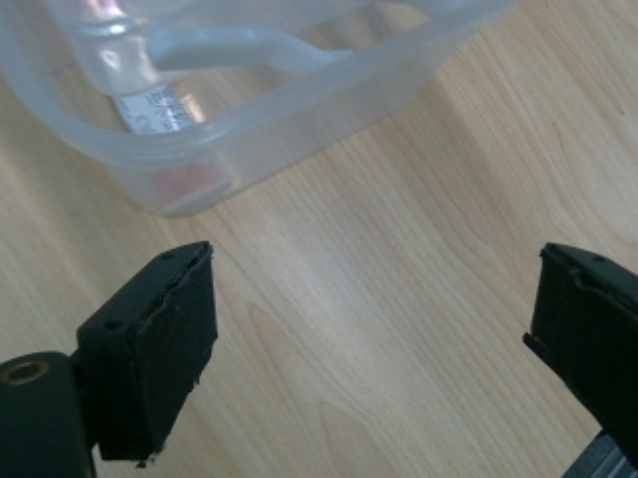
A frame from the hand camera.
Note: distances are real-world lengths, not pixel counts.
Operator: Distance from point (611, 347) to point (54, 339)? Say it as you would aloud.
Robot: twenty centimetres
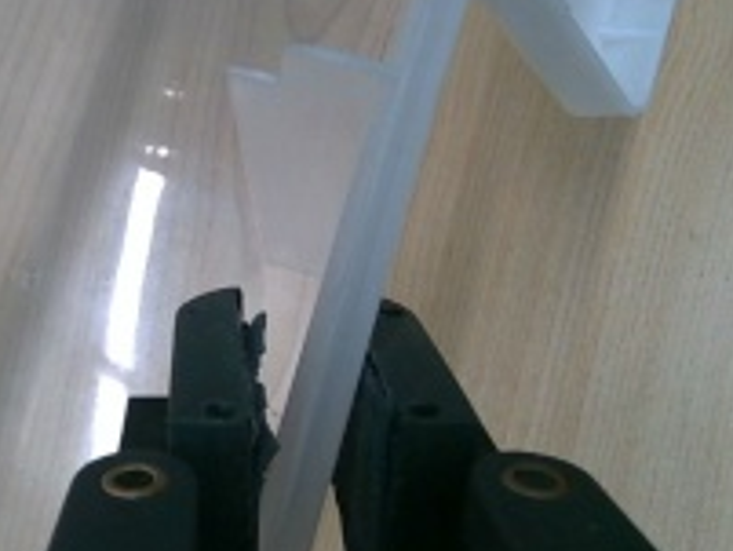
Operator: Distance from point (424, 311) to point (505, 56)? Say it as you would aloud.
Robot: six centimetres
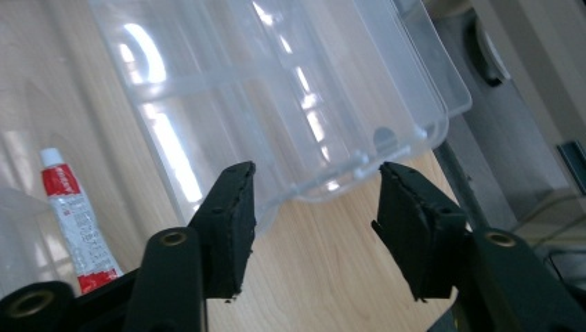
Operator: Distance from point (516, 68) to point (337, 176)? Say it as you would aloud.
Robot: seventy-four centimetres
